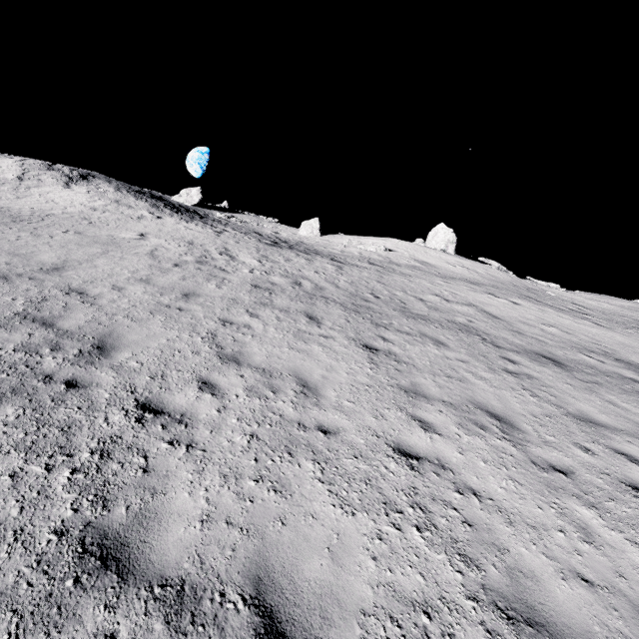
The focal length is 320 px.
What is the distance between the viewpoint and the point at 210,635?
257cm

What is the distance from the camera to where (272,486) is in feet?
13.3

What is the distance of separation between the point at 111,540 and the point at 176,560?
673 millimetres

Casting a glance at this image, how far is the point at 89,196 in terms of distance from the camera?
82.0ft

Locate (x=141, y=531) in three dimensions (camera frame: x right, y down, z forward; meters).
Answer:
(-1.80, 2.15, 3.23)

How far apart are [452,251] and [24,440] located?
37881 millimetres

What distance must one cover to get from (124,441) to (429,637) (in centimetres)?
404

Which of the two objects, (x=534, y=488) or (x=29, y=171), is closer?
(x=534, y=488)

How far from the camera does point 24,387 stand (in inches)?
188

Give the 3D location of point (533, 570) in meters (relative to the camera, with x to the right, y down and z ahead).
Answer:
(2.46, 2.88, 3.67)

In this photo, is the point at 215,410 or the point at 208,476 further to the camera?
the point at 215,410

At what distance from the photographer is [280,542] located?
340cm

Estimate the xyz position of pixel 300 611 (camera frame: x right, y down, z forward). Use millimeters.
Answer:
(-174, 2607, 2852)

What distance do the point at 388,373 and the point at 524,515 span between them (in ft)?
12.5

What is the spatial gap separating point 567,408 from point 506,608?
612 cm

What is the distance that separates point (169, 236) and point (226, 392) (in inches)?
665

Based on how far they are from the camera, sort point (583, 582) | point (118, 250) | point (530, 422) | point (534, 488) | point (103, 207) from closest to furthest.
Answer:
1. point (583, 582)
2. point (534, 488)
3. point (530, 422)
4. point (118, 250)
5. point (103, 207)

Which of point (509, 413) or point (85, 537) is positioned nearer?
point (85, 537)

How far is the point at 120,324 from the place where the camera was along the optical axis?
7406 mm

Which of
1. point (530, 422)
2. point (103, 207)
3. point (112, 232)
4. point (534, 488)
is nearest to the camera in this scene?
point (534, 488)

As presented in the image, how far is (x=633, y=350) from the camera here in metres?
14.0

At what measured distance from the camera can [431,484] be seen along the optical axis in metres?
4.62

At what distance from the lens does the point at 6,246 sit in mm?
11086
